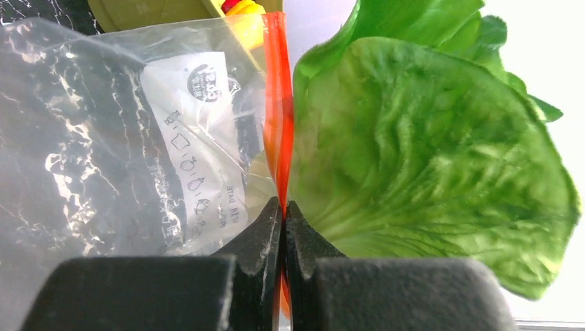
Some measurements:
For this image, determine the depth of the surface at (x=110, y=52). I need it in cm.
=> 35.5 cm.
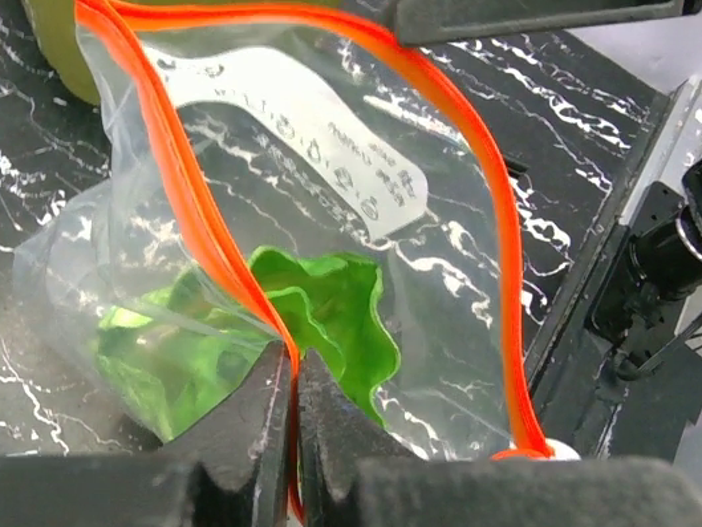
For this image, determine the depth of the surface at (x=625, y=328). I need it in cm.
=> 48.9 cm.
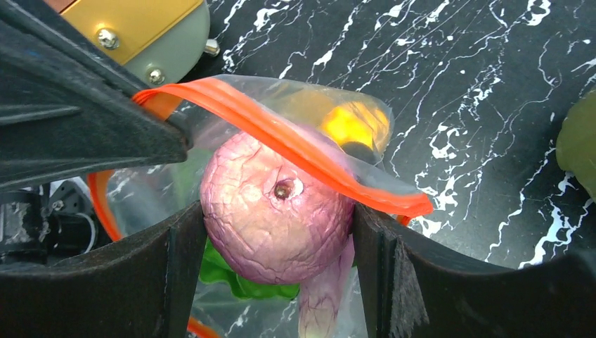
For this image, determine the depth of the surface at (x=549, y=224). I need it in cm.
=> 29.5 cm.
